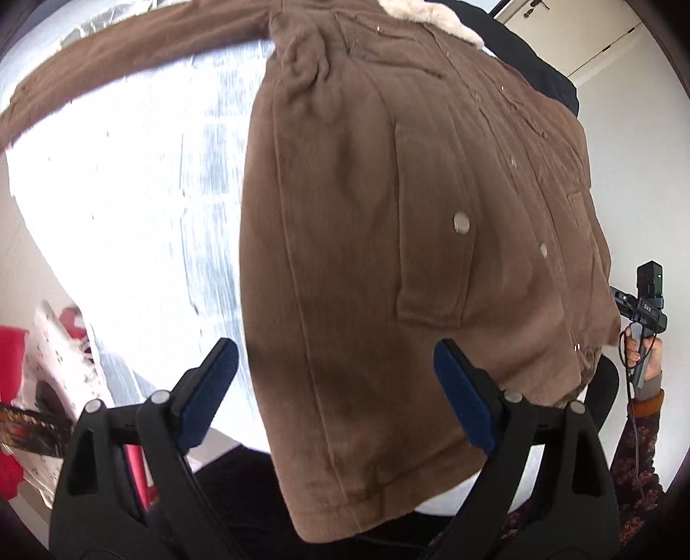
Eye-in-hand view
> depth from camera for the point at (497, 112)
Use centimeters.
26.0
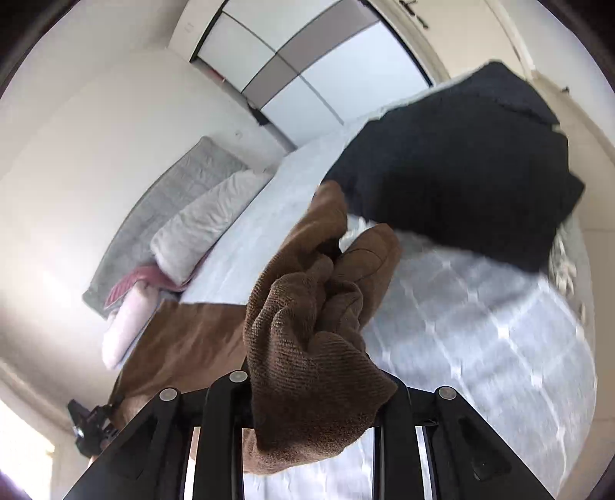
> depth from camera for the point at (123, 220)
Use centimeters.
151.2
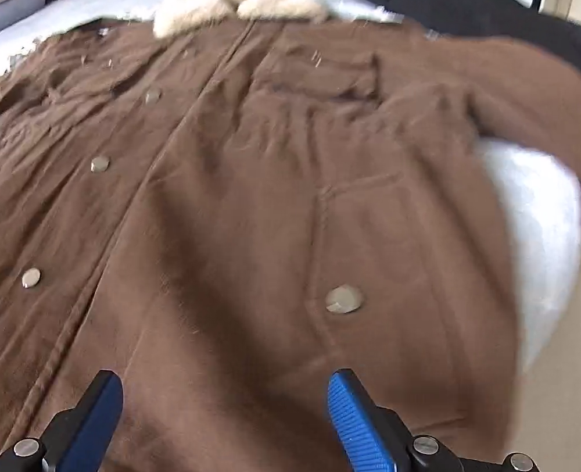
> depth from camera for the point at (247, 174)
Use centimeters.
24.1
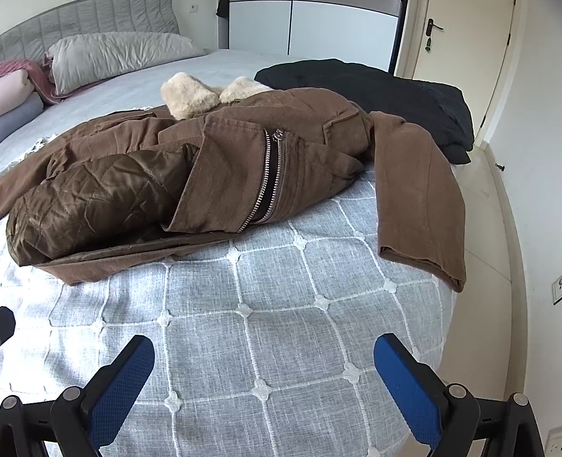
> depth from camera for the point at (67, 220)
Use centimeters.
18.3
